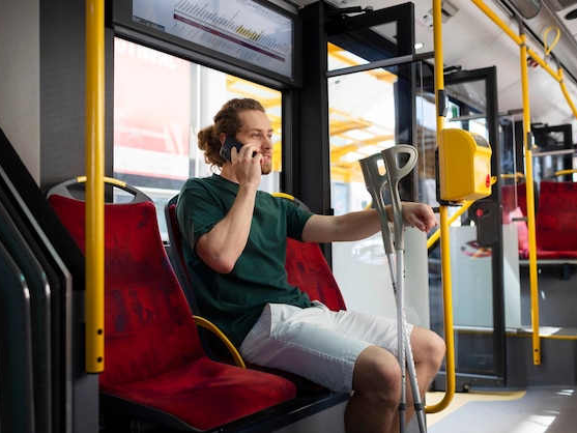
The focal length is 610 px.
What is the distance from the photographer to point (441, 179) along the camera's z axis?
2461mm

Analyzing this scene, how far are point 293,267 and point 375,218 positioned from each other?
0.53 metres

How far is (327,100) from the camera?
148 inches

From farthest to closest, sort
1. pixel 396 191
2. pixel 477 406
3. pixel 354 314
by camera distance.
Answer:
pixel 477 406 > pixel 354 314 > pixel 396 191

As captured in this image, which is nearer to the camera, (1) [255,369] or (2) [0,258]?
(2) [0,258]

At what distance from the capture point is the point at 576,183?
222 inches

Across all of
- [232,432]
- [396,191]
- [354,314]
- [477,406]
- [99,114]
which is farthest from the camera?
[477,406]

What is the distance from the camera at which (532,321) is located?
13.5ft

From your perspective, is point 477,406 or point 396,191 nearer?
point 396,191

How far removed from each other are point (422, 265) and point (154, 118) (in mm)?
1769

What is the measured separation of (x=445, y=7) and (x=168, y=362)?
3295mm

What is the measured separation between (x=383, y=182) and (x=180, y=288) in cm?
81

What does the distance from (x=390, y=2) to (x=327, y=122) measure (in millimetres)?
937

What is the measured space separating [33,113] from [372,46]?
7.08ft

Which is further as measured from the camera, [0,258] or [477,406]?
[477,406]

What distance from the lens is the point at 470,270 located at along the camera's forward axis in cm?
437

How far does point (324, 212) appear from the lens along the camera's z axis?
3665 millimetres

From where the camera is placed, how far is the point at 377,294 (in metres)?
3.54

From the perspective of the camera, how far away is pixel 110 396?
1.69 m

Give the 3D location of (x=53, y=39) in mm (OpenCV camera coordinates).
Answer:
(-888, -667, 2289)

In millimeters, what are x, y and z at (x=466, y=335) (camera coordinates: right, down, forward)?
(1272, 847, 4331)

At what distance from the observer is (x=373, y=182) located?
205cm

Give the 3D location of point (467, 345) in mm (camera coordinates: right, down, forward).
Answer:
(1275, 918, 4320)
